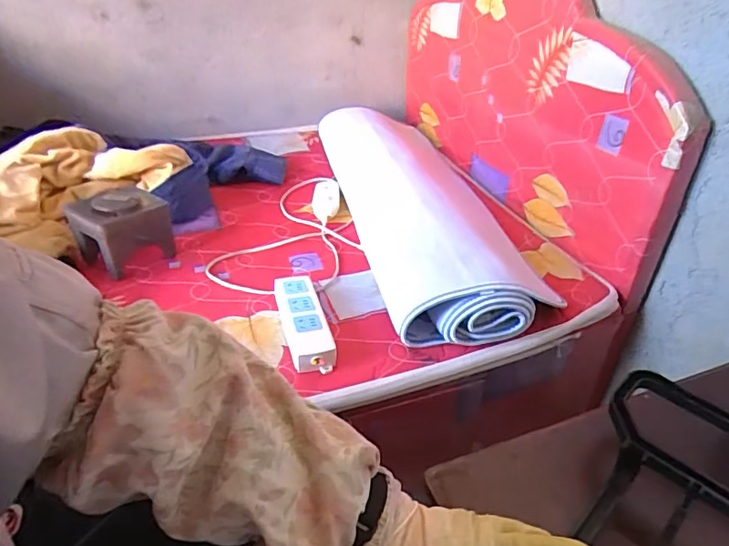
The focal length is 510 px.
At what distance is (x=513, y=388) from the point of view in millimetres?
764

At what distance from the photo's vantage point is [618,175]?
0.740m

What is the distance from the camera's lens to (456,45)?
1096mm

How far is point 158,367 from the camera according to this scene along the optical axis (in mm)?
298

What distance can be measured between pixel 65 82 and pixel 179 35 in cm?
24.5

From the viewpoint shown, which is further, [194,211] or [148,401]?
[194,211]

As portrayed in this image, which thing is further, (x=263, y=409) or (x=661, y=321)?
(x=661, y=321)

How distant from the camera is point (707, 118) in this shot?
2.009 ft

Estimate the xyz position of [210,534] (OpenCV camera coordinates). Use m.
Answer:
(-0.097, 0.166, 0.326)

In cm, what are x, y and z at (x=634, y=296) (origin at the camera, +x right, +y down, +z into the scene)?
(41.4, 3.6, 74.5)

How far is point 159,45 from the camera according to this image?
45.12 inches

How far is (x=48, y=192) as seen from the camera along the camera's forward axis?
2.862 feet

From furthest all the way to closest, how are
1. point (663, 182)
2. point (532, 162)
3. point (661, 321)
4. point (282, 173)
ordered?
point (282, 173), point (532, 162), point (661, 321), point (663, 182)

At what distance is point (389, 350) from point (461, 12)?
0.785 m

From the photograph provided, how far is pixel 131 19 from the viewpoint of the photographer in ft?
3.634

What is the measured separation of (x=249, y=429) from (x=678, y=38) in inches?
28.89

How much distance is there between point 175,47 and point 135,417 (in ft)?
3.507

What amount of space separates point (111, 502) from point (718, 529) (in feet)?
1.629

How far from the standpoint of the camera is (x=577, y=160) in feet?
2.705

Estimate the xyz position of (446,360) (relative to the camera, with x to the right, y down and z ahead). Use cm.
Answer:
(10.8, 11.6, 65.9)

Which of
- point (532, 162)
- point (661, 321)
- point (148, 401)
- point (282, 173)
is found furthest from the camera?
point (282, 173)

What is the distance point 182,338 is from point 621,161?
67.1cm

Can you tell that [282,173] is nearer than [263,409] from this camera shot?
No
